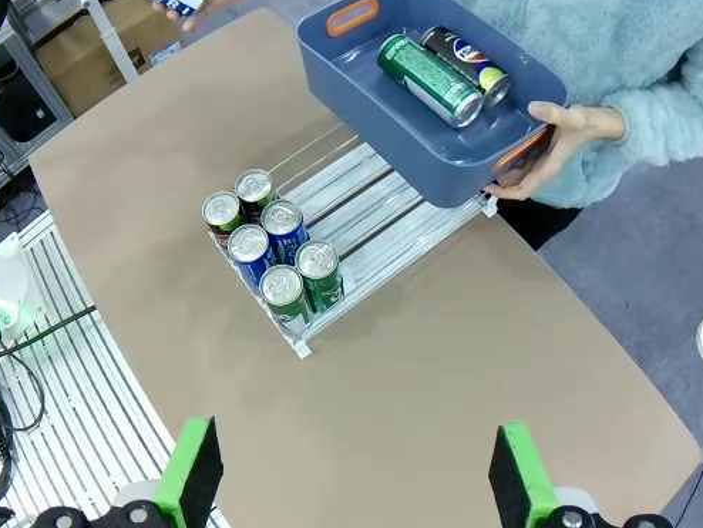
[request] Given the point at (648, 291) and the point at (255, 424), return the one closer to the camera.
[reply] The point at (255, 424)
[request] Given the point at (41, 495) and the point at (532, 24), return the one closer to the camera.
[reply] The point at (532, 24)
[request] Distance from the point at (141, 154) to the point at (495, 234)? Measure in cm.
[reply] 63.1 centimetres
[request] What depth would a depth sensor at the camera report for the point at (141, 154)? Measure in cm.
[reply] 86.9 centimetres
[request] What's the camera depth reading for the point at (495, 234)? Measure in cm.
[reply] 77.0 centimetres
